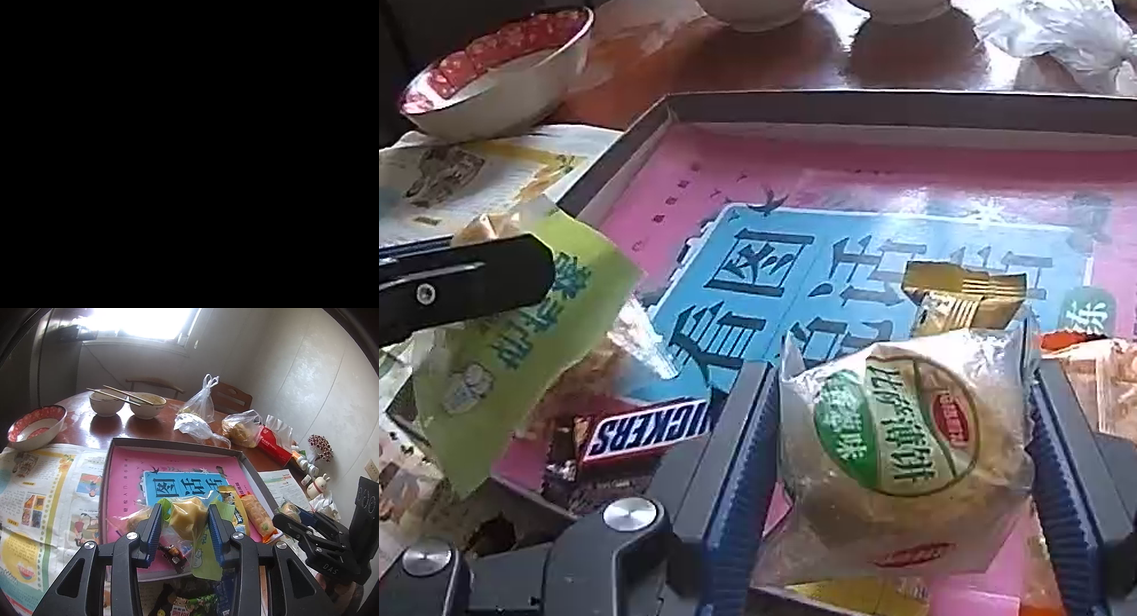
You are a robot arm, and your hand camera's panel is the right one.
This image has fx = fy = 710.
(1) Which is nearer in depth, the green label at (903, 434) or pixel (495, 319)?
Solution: the green label at (903, 434)
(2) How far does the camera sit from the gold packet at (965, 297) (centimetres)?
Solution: approx. 20.6cm
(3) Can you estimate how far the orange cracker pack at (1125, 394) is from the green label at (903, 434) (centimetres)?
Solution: approx. 9.8cm
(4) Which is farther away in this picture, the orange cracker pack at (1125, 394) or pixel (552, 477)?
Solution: pixel (552, 477)
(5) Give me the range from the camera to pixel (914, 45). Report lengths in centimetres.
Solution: approx. 42.4cm
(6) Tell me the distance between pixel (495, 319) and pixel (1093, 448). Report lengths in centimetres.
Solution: approx. 15.5cm
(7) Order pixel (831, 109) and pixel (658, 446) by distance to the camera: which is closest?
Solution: pixel (658, 446)
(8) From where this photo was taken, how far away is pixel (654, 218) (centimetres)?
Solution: approx. 33.4cm
